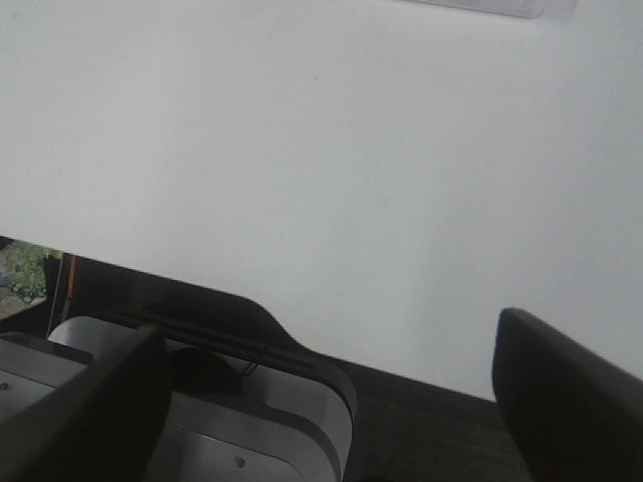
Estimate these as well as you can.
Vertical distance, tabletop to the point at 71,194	0.0 inches
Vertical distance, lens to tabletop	13.7 inches
